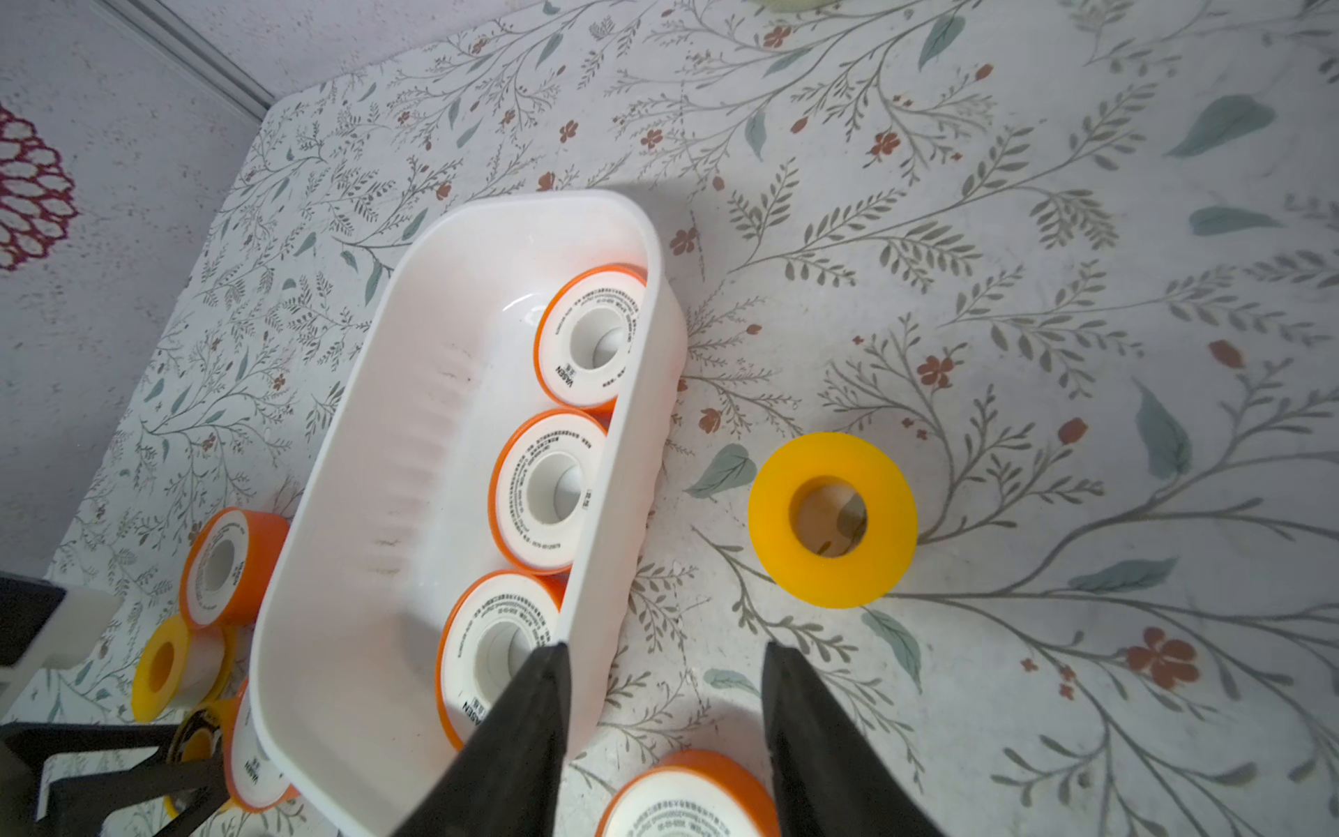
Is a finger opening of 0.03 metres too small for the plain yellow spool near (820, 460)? yes
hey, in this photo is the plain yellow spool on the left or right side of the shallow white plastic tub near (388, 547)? right
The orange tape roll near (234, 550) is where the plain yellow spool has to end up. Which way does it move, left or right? left
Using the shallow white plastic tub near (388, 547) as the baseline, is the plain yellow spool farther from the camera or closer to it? closer
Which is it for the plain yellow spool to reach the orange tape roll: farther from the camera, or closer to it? farther
